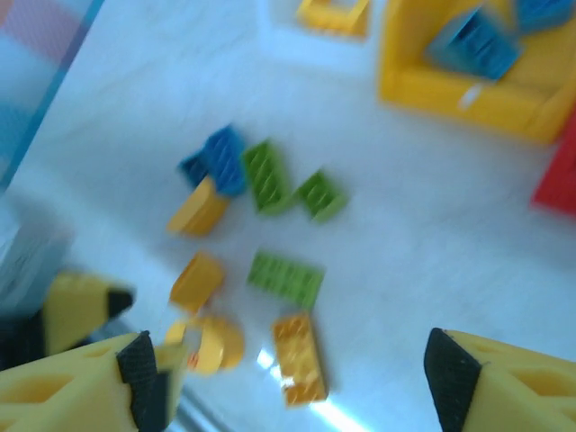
- i wonder if the small green lego near (294, 281) is wider than 2 centimeters
- yes
- Estimate the distance between the camera and the small green lego near (294, 281). Answer in centimeters. A rough figure will do.
- 29 centimeters
- Okay, and how long is the blue brick near (472, 45)? Answer in centimeters. A rough figure will do.
- 6 centimeters
